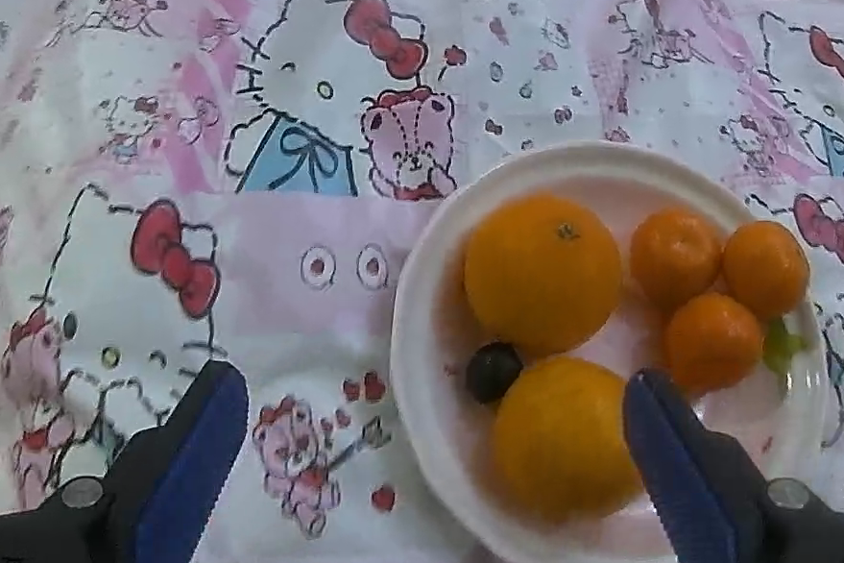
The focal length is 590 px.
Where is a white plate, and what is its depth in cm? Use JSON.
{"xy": [613, 557], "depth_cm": 18.7}
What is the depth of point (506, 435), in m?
0.19
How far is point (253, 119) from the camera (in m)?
0.26
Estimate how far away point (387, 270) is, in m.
0.24
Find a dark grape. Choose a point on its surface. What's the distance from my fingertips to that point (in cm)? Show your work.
Where the fingertips would meet: at (431, 372), depth ≈ 13.1 cm
Dark grape: at (495, 366), depth ≈ 21.6 cm
Forward = object depth - fingertip depth = 21.6 - 13.1 = 8.5 cm
Right of the fingertips ≈ 2.4 cm
Down from the fingertips ≈ 2.1 cm
Distance = √(forward² + right² + down²) = √(8.5² + 2.4² + 2.1²) = 9.1 cm
